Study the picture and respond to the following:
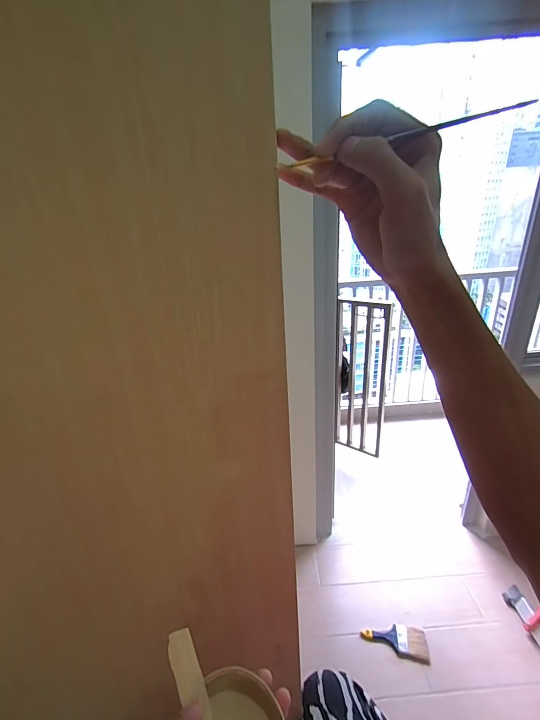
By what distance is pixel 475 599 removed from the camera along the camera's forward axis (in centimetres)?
134.8

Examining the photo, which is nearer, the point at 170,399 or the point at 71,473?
the point at 170,399

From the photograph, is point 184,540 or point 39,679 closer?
point 184,540

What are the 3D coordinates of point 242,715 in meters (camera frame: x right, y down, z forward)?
(-0.024, 0.309, 0.288)

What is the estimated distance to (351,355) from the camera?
195.6cm

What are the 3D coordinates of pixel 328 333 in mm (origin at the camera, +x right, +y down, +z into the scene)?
(228, -106, 1301)

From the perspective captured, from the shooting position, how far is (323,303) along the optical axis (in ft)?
4.06

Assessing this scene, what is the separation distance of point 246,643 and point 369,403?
1.66 m

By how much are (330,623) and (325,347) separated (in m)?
1.09

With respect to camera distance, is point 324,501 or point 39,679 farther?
point 324,501

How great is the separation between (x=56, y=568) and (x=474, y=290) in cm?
258.9

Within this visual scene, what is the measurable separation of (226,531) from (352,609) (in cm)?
135.4

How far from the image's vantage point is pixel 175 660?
0.27 m

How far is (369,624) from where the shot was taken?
1.31m

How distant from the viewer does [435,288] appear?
9.30 inches

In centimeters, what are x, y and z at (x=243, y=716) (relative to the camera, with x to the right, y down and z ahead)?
(-2.3, 31.0, 28.8)

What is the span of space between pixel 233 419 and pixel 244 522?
13.4 cm

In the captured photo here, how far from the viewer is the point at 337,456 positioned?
6.895ft

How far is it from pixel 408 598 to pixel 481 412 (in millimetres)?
1528

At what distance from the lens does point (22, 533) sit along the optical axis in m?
0.34

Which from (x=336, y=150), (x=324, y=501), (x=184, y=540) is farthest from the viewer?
(x=324, y=501)

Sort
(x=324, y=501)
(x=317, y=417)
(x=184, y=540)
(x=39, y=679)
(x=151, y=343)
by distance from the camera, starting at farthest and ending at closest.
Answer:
(x=324, y=501) > (x=317, y=417) > (x=39, y=679) > (x=184, y=540) > (x=151, y=343)

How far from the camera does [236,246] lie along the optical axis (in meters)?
0.24
